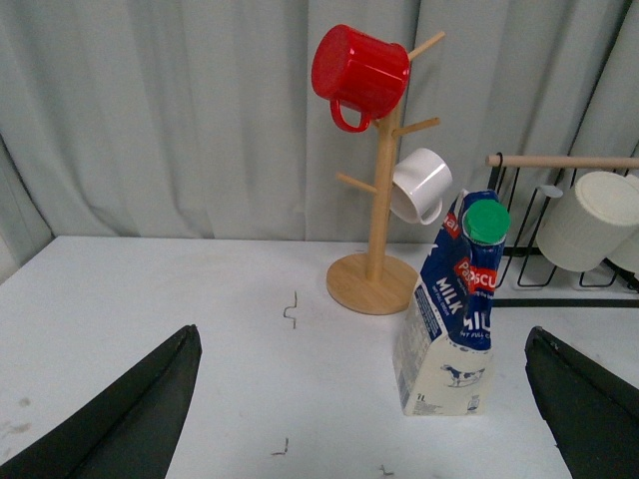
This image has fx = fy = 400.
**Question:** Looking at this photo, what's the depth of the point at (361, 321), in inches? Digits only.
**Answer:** 19.0

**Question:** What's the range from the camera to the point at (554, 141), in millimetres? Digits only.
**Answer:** 522

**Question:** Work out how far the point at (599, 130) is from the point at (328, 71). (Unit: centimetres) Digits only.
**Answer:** 38.1

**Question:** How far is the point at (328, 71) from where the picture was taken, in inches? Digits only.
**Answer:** 14.7

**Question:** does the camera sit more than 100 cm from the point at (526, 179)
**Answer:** No

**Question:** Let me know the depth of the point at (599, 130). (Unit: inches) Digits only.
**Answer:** 20.1

